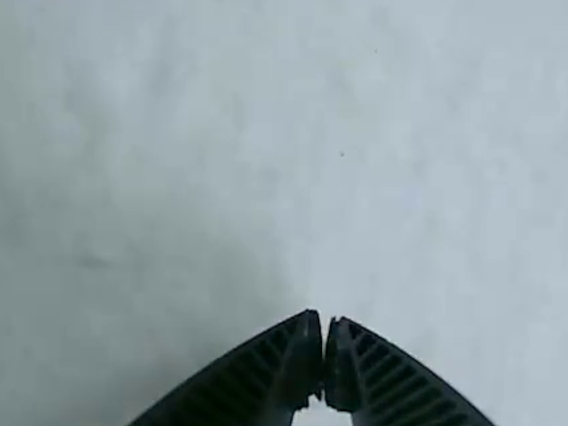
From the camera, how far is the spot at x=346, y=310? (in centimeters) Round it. 17
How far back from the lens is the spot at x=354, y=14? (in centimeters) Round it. 18
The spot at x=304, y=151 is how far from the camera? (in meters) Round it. 0.17
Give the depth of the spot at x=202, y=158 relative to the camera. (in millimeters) 161
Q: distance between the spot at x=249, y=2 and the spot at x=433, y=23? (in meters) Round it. 0.06
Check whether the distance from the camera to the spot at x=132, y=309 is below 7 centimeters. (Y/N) N
